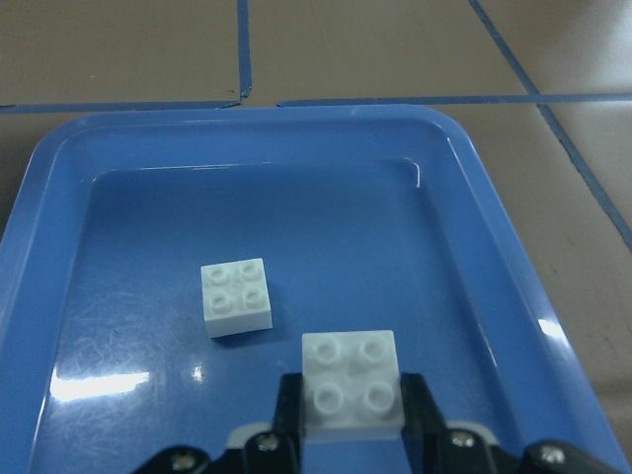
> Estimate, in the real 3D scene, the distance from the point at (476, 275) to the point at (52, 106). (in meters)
0.319m
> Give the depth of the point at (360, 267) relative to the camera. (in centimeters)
26.7cm
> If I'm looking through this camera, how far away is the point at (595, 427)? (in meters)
0.184m
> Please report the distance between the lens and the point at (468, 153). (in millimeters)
283mm
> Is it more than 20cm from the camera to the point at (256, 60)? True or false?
true
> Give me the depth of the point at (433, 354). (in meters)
0.237m
